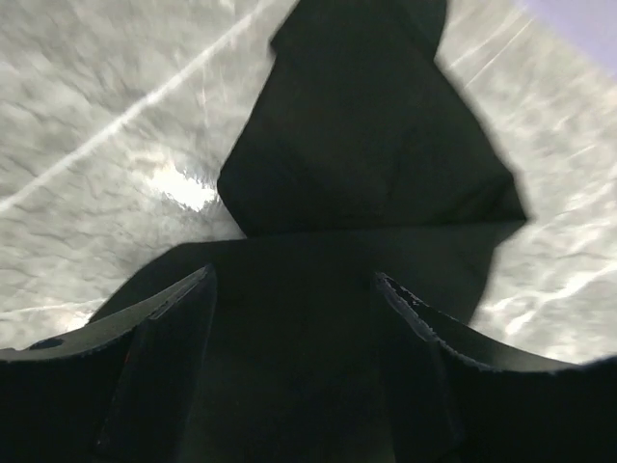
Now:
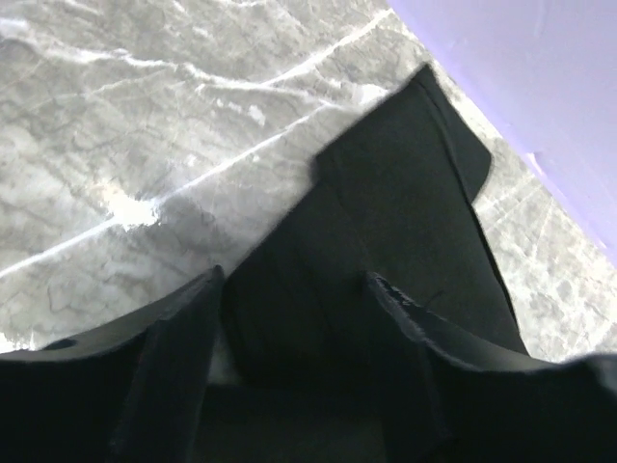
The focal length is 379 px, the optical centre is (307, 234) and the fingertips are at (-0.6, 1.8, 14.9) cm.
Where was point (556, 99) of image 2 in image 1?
out of view
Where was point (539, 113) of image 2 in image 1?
out of view
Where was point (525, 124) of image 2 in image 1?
out of view
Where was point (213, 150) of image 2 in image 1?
[194, 40]
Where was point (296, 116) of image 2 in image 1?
out of view
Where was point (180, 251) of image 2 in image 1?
[185, 134]
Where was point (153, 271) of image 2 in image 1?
[166, 155]
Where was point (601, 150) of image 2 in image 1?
out of view
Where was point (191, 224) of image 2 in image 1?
[189, 109]
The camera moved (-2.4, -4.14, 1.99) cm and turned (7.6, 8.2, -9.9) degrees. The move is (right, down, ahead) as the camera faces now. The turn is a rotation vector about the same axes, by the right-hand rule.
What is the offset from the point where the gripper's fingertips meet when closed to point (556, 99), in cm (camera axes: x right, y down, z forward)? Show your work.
Match in image 1: out of view, so can't triangulate
Estimated depth: about 17.3 cm
Right of the camera: about 11.6 cm
Down from the camera: about -6.2 cm
From the fingertips = (right, down, depth) - fingertips = (11.6, -6.2, 17.3) - (-0.6, 1.8, 14.9) = (12.2, -8.0, 2.4) cm
Between the fingers? no
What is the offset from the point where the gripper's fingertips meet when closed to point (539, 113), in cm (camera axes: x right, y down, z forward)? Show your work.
Match in image 1: out of view, so can't triangulate
Estimated depth: about 18.4 cm
Right of the camera: about 11.5 cm
Down from the camera: about -5.9 cm
From the fingertips = (right, down, depth) - fingertips = (11.5, -5.9, 18.4) - (-0.6, 1.8, 14.9) = (12.1, -7.7, 3.5) cm
Between the fingers? no
